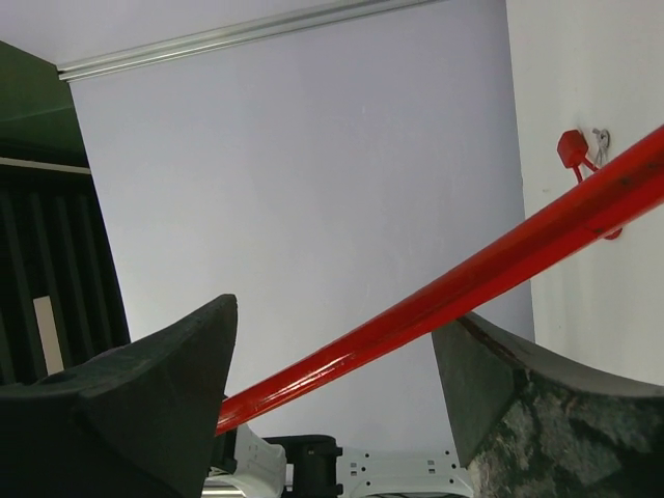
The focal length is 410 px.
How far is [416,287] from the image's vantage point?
33.23 inches

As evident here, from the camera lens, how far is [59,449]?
0.187 ft

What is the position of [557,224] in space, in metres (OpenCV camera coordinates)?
(0.049, -0.006, 0.088)

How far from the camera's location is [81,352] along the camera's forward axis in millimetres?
2041

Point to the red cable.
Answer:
(467, 274)

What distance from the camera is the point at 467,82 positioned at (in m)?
0.775

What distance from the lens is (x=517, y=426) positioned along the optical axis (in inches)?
2.99

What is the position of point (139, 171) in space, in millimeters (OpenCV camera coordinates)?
(-444, -186, 914)

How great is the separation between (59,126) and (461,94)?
174.3 centimetres

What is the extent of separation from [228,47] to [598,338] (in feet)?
2.735

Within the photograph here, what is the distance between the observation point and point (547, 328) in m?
0.665

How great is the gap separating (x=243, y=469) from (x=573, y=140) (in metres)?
0.519

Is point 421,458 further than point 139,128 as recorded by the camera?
No

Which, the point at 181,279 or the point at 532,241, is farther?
the point at 181,279

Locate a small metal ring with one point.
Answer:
[603, 138]

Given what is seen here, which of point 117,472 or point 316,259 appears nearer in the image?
point 117,472

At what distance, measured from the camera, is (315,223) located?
2.824 ft

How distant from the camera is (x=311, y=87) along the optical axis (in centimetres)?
82.3

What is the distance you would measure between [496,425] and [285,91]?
844 millimetres
